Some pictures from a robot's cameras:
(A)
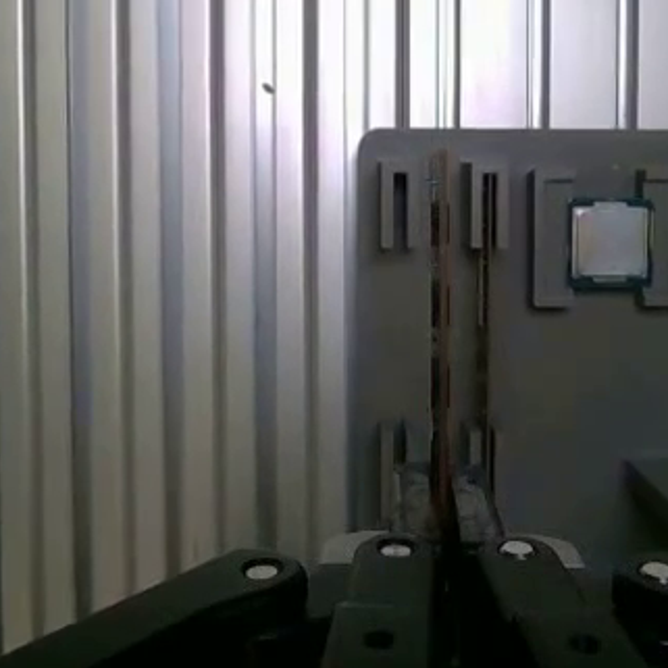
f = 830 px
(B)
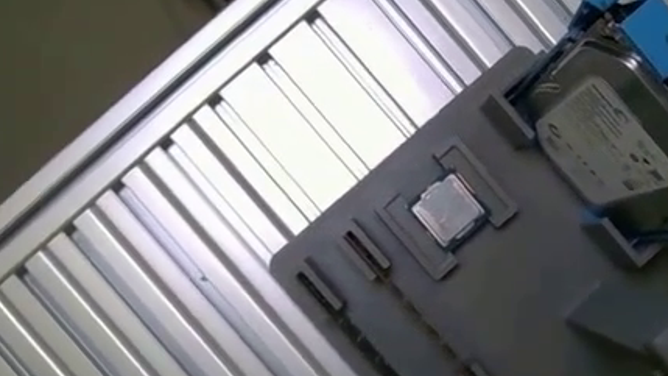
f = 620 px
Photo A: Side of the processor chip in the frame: right.
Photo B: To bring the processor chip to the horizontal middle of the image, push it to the left.
